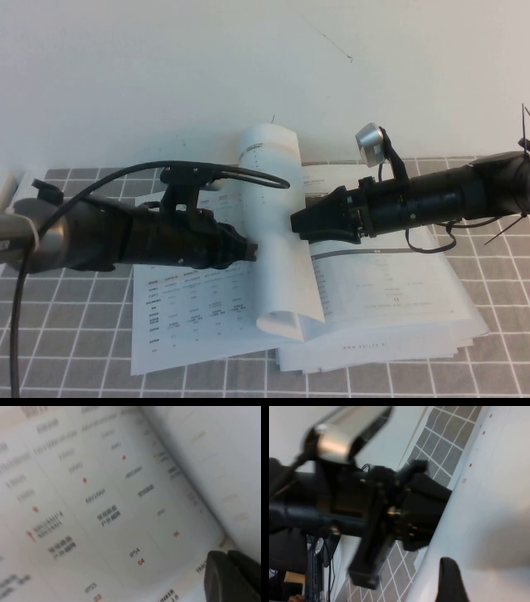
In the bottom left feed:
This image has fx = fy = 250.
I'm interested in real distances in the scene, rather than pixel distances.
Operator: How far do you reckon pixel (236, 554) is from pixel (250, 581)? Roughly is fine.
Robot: About 2 centimetres apart.
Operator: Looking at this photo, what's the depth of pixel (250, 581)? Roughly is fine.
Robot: About 9 centimetres.
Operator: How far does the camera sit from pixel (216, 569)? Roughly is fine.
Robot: I'd say 9 centimetres.
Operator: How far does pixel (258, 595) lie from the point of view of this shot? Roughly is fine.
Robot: Roughly 8 centimetres from the viewpoint.
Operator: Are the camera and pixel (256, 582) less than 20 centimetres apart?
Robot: Yes.
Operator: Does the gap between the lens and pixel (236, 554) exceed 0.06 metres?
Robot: Yes.
